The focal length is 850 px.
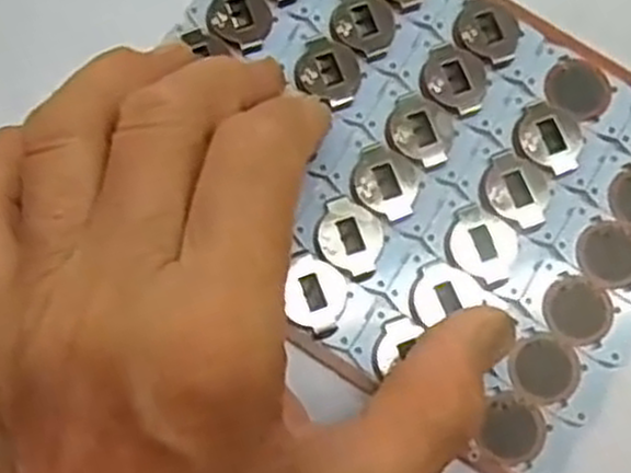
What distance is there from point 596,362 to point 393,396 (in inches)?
2.55

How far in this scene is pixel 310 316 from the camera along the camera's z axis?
22.1 cm

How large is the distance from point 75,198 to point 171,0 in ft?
0.28

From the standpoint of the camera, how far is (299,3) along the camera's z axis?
242 millimetres

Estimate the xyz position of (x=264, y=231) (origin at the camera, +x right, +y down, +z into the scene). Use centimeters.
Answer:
(-1.0, -0.1, 17.4)

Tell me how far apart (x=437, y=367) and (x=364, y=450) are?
0.03m

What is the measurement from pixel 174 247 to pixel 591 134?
0.13 m

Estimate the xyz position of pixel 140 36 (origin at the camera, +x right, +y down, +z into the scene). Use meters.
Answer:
(-0.049, -0.056, 0.235)

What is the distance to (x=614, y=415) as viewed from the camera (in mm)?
227

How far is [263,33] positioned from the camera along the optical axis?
0.24m

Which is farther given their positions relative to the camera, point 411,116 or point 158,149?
point 411,116

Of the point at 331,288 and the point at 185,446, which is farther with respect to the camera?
the point at 331,288

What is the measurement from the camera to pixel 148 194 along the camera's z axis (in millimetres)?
178

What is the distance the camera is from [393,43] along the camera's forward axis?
243 mm

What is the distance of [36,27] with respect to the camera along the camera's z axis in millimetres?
235

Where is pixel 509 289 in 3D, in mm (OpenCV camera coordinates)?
(51, 14, 231)

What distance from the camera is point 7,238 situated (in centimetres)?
19.3

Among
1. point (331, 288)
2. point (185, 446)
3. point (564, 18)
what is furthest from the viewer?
point (564, 18)

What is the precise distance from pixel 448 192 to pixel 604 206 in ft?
0.14

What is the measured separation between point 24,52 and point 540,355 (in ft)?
0.53

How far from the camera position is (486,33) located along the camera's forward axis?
0.24 m

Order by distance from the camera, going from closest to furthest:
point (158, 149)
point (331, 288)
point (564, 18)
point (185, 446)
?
point (185, 446) < point (158, 149) < point (331, 288) < point (564, 18)

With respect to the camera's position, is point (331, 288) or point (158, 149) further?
point (331, 288)
